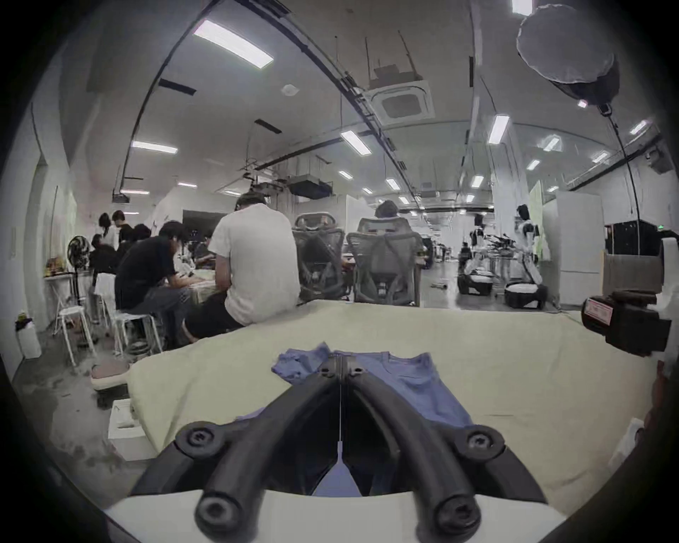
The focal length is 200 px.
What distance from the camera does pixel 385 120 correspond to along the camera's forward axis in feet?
9.554

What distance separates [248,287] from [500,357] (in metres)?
1.062

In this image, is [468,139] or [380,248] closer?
[380,248]

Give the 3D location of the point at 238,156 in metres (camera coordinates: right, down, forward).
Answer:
(-3.891, -4.417, 6.249)

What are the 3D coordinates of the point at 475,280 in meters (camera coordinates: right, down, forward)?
(2.450, 0.157, 3.118)

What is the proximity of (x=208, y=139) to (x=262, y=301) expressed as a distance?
7262 millimetres

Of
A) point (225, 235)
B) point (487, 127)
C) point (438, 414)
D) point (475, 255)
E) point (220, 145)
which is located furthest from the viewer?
point (220, 145)

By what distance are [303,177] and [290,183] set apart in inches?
20.54

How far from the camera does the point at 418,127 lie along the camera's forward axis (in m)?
5.110

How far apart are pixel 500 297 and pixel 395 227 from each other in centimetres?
297.9

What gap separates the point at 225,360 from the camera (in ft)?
1.736

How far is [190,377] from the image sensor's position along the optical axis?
0.404m

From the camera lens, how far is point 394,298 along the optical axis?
1.467m

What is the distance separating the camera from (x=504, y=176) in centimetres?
408.5

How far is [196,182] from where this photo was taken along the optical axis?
5.603 metres

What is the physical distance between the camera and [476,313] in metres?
0.890

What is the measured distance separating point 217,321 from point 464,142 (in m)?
7.945

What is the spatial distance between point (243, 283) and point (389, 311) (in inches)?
30.27

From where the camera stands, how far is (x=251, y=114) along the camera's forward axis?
4264 mm

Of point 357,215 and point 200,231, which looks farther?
point 357,215

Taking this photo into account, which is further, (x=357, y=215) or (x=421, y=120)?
(x=357, y=215)

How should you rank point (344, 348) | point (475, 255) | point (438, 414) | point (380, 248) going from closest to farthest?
point (438, 414)
point (344, 348)
point (380, 248)
point (475, 255)

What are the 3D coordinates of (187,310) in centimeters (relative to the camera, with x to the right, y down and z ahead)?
(-114.3, 29.0, 121.0)
